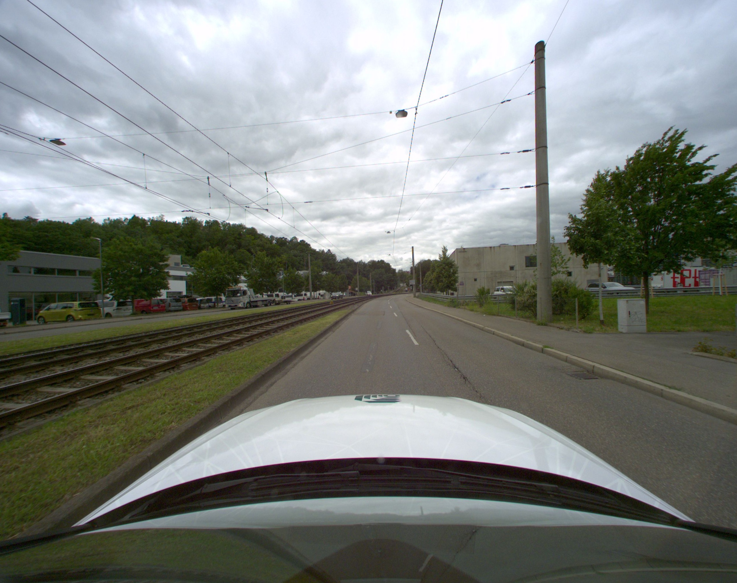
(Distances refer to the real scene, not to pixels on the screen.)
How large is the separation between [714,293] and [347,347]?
35073 millimetres

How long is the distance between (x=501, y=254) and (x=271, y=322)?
119 feet

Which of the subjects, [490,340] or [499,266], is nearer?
[490,340]

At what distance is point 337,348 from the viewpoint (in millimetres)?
7669

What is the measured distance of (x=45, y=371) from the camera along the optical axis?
20.0 ft

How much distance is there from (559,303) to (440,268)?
22.1 metres

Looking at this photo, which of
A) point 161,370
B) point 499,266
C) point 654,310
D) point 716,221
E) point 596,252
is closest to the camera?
point 161,370

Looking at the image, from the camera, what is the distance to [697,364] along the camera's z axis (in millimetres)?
4921

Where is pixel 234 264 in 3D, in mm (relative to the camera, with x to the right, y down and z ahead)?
(-19877, -3642, 39462)

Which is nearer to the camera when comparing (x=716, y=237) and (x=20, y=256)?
(x=716, y=237)

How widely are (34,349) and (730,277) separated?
4538cm

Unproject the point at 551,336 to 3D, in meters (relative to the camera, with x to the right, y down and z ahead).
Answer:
(5.42, 1.38, 8.39)

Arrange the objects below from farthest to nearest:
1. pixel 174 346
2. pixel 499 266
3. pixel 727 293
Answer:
pixel 499 266
pixel 727 293
pixel 174 346

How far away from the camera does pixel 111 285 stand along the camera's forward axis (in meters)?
24.4

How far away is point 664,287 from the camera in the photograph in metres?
30.2

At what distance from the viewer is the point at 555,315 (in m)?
14.3

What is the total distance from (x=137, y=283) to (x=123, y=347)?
20760 mm

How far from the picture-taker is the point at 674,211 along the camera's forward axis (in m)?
12.5

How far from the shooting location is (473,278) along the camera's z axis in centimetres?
4137

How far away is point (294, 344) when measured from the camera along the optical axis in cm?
726

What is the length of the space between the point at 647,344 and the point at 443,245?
31355 millimetres

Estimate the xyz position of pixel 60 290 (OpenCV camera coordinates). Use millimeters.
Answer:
(-35269, 64, 31083)

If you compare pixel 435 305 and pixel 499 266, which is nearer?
pixel 435 305
